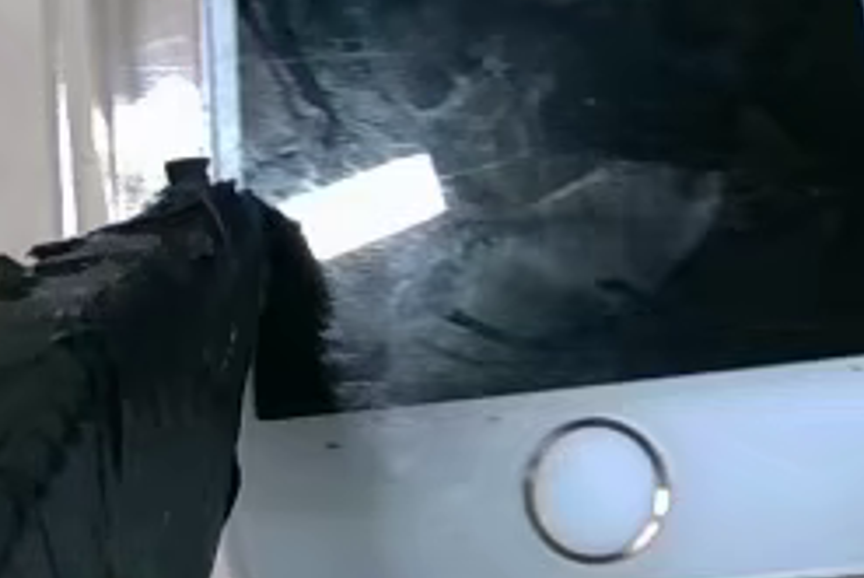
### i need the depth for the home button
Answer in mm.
It's about 97 mm away.

